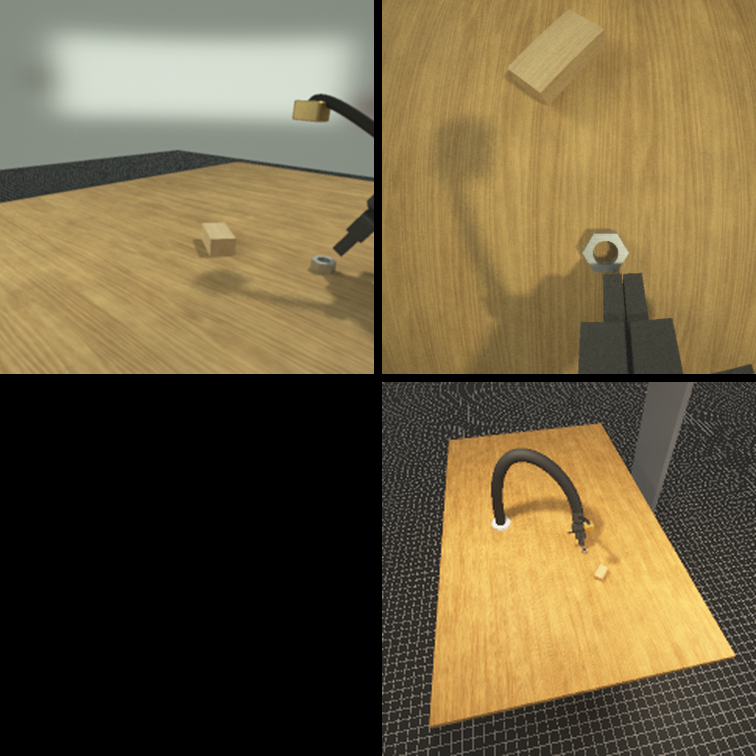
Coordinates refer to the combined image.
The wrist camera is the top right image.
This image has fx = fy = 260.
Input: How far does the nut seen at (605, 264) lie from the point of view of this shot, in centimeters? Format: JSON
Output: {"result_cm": 16.4}
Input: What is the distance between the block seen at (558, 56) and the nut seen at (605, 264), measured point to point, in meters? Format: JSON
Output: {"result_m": 0.143}
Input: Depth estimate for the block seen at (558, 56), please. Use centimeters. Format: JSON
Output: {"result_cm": 16.1}
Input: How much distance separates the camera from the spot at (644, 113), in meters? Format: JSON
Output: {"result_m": 0.175}
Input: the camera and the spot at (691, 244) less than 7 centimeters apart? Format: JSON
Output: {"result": false}
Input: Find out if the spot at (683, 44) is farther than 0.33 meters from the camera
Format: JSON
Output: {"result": false}
